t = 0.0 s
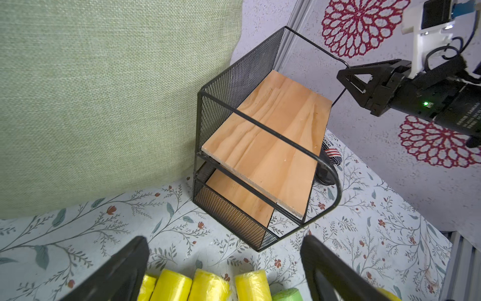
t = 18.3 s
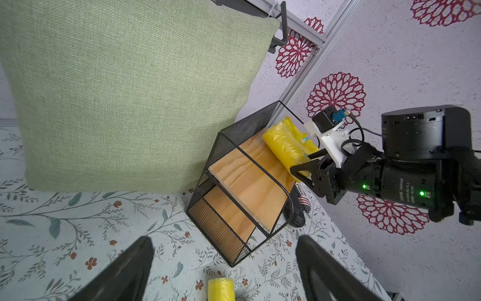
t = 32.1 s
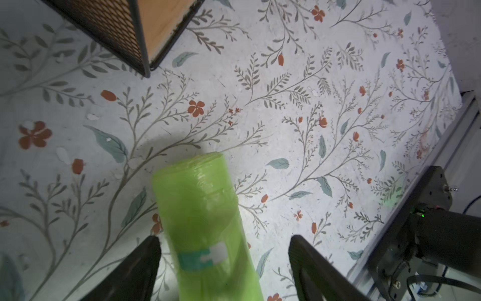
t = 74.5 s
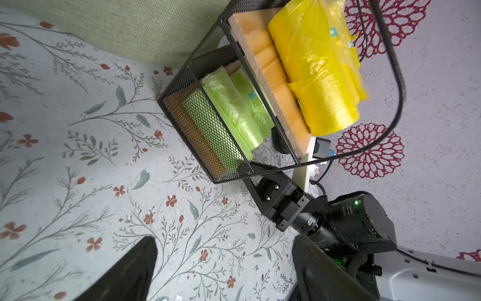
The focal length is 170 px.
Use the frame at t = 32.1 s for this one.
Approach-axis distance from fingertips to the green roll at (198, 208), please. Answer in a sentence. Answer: Measured along the approach axis, the fingertips are short of the green roll at (198, 208) by 0.007 metres.
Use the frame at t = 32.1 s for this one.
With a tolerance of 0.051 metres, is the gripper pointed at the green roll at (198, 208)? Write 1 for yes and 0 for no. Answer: 1
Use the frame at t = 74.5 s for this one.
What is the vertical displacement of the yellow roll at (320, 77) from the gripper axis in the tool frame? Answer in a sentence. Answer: On the wrist cam picture, the yellow roll at (320, 77) is away from where the fingers aim, vertically, by 0.072 metres up.
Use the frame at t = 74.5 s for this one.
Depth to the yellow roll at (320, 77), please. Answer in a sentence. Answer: Measured from the camera, the yellow roll at (320, 77) is 0.169 metres away.
